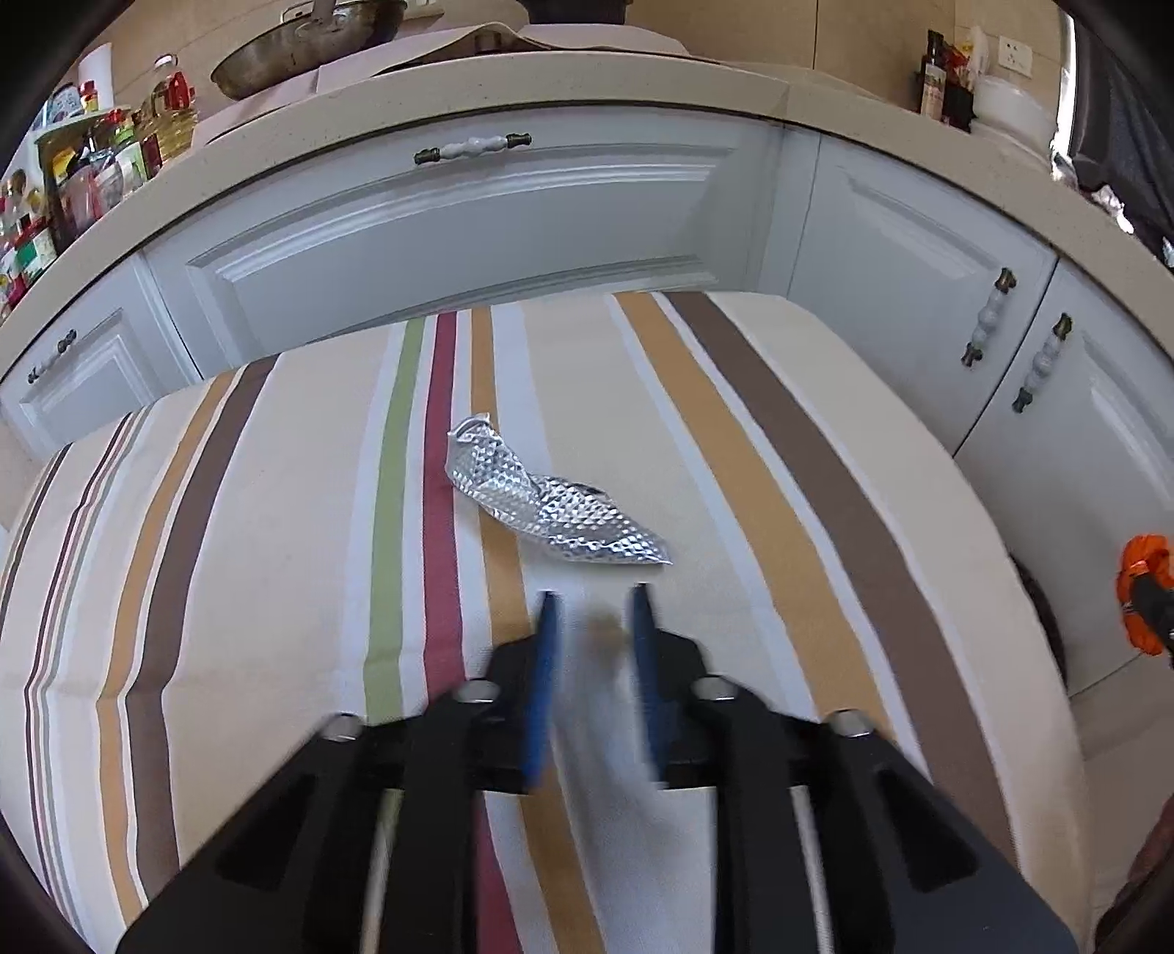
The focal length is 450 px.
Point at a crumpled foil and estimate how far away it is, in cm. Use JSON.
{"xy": [547, 507], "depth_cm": 13.9}
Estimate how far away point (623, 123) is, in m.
0.37
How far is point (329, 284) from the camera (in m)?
0.39
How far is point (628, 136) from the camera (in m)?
0.39
